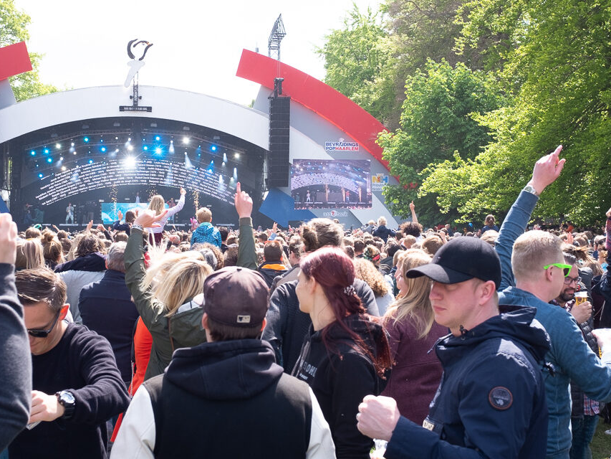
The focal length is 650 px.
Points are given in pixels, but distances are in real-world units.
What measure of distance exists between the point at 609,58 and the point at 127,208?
65.1 ft

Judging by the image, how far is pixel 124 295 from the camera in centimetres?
465

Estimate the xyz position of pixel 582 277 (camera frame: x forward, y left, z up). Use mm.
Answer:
(6160, -2637, -460)

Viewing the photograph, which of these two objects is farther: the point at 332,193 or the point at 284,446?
the point at 332,193

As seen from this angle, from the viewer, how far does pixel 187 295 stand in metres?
3.76

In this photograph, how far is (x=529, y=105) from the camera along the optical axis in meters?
19.5

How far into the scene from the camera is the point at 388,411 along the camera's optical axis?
207cm

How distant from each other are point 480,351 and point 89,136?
28.3 metres

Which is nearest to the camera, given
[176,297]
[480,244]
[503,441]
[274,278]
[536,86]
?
[503,441]

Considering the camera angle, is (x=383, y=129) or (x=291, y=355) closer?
(x=291, y=355)

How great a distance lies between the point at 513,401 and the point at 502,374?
9 cm

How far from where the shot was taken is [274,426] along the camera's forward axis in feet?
6.79

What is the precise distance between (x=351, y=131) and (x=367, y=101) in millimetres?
10066

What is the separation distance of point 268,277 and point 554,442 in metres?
2.94

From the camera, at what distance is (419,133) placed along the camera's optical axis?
1037 inches

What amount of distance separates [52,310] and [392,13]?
34961 mm

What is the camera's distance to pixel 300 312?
12.4ft

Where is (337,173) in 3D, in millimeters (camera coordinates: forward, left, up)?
(27948, -1362, 2403)

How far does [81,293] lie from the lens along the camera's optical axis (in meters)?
4.67

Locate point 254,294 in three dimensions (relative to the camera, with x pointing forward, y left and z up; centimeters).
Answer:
(224, 18, -22)

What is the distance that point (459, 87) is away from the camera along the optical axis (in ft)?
84.1

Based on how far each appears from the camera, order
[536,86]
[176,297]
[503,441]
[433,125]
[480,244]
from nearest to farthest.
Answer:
[503,441]
[480,244]
[176,297]
[536,86]
[433,125]

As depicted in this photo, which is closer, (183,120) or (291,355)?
(291,355)
